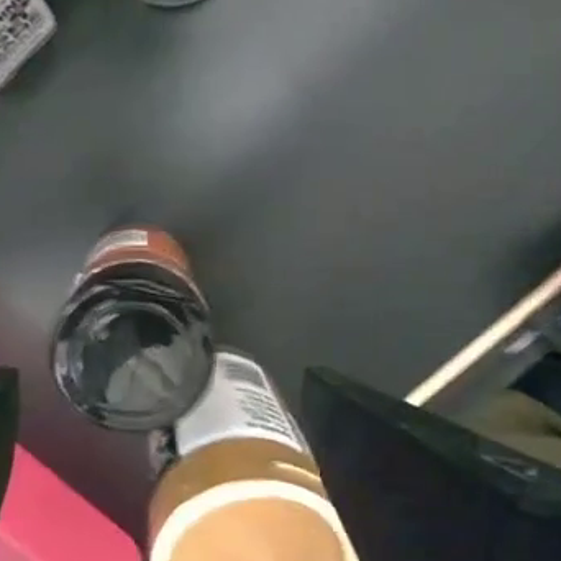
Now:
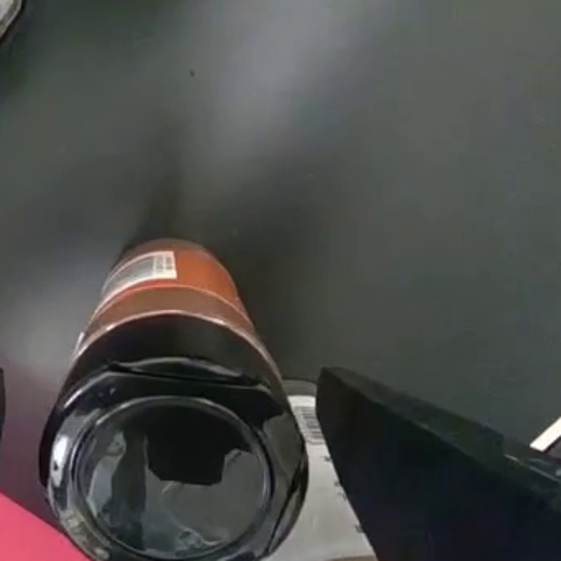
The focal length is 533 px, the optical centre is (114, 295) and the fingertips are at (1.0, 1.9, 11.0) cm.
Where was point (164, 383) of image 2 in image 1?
[135, 295]
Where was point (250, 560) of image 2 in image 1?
[176, 410]
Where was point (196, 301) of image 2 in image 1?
[160, 258]
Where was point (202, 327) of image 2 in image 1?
[163, 271]
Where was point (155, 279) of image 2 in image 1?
[130, 247]
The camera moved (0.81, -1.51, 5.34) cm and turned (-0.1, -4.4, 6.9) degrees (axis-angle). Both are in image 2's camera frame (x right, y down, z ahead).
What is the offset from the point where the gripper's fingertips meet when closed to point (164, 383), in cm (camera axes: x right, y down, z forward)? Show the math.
Same point in image 1: (135, 295)
Lens distortion: small
With the camera's turn undone = (135, 295) rotated by (0.1, 4.4, -6.9) degrees = (176, 289)
Disparity in y = 289 − 383 = -94 px
Pixels from centre = 289 − 295 = -6 px
Depth = (focal length × move down − pixels from centre × move ahead) / disparity = (533 × (-1.51) − (-6) × 5.34) / (-94) = (-804.83 − (-32.04)) / (-94) = -772.79 / (-94) = 8.2 cm
Right of the camera = (x − centre x) × depth / focal length = (164 − 114) × 8.2 / 533 = 0.8 cm
Down from the camera = (y − centre y) × depth / focal length = (383 − 295) × 8.2 / 533 = 1.4 cm
From the fingertips = (right, down, depth) − fingertips = (0.8, 1.4, 8.2) − (1.0, 1.9, 11.0) = (-0.2, -0.5, -2.8) cm
Between the fingers? maybe
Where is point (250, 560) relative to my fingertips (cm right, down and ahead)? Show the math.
Same point in image 1: (176, 410)
Lens distortion: small
With the camera's turn undone = (176, 410) rotated by (0.1, 4.4, -6.9) degrees = (231, 400)
Disparity in y = 400 − 560 = -160 px
Pixels from centre = 400 − 295 = 105 px
Depth = (focal length × move down − pixels from centre × move ahead) / disparity = (533 × (-1.51) − 105 × 5.34) / (-160) = (-804.83 − 560.7) / (-160) = -1365.53 / (-160) = 8.5 cm
Right of the camera = (x − centre x) × depth / focal length = (250 − 114) × 8.5 / 533 = 2.2 cm
Down from the camera = (y − centre y) × depth / focal length = (560 − 295) × 8.5 / 533 = 4.2 cm
From the fingertips = (right, down, depth) − fingertips = (2.2, 4.2, 8.5) − (1.0, 1.9, 11.0) = (1.2, 2.3, -2.5) cm
Between the fingers? maybe
